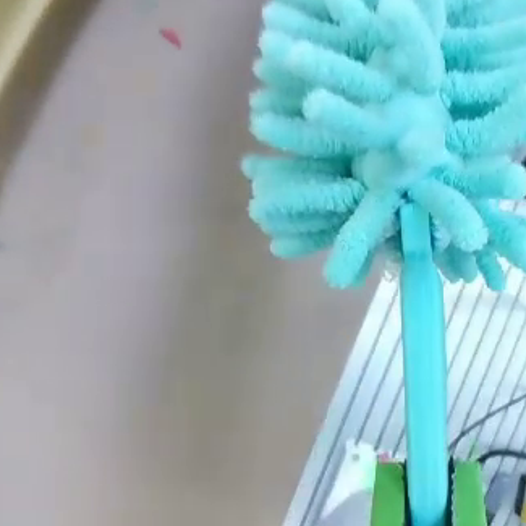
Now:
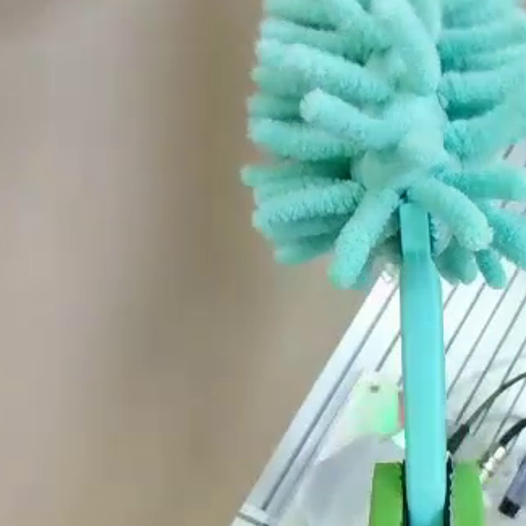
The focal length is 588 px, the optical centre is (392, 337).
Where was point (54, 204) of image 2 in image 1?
[99, 430]
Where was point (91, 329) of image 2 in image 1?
[145, 496]
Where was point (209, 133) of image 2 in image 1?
[184, 359]
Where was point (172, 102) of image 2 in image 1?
[153, 346]
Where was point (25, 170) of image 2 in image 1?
[73, 413]
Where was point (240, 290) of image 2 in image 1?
[232, 452]
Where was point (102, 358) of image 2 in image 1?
[156, 510]
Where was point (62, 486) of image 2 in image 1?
out of view
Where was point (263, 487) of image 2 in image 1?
out of view
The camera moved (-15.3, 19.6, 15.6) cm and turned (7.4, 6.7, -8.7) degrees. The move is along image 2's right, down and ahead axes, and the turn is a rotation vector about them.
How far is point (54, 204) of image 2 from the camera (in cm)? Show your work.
Same point in image 1: (99, 430)
Lens distortion: too large to triangulate
Depth by eye ≈ 33.4 cm
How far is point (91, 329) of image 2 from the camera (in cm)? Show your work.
Same point in image 1: (145, 496)
Lens distortion: too large to triangulate
Depth by eye ≈ 35.5 cm
